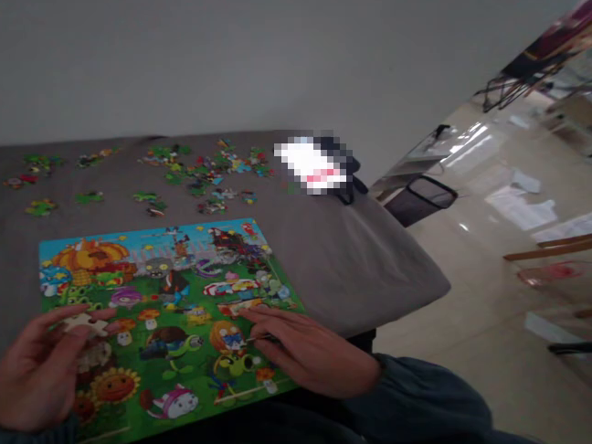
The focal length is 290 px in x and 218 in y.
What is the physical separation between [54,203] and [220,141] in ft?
1.094

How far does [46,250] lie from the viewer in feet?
1.003

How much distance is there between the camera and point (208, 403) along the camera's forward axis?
0.260m

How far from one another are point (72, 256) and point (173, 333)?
0.597 feet

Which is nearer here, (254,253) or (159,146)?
(254,253)

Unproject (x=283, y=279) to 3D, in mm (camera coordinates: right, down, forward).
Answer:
(-19, 106, 407)

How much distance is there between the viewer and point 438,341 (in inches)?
54.83

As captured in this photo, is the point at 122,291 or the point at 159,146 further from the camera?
the point at 159,146

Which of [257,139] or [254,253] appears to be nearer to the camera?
[254,253]

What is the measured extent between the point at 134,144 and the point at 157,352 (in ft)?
1.460

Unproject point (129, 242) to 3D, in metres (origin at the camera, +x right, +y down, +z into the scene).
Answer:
(-0.225, 0.036, 0.359)

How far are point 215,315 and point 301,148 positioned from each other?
46.1 centimetres

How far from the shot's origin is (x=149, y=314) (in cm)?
30.0

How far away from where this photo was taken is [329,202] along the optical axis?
556 mm

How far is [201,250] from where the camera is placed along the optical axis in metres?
0.389

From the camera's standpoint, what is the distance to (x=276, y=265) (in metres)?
0.418

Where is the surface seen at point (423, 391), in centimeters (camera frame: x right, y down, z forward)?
(10.8, 19.6, 26.5)

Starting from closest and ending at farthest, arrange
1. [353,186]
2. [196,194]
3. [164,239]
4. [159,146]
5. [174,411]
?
[174,411] → [164,239] → [196,194] → [159,146] → [353,186]

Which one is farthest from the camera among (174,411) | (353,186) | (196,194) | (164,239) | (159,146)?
(353,186)

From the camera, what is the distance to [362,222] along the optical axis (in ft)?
1.812

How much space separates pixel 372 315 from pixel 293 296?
0.114 meters

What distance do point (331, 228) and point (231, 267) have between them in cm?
20.2

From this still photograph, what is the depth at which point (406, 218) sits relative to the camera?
67.13 inches
